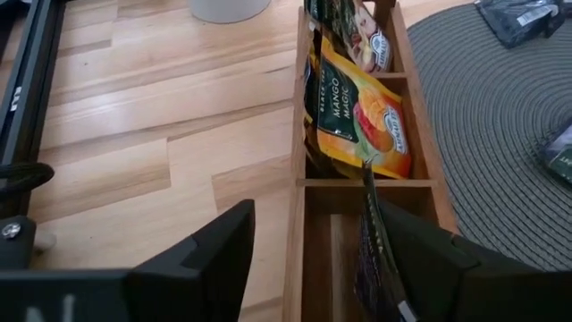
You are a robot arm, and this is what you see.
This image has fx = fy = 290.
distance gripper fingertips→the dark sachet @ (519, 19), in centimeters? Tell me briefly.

Around 29.1 cm, I'd say.

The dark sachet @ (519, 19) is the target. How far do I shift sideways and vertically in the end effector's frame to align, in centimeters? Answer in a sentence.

You'd move 19.9 cm to the right and 9.0 cm up.

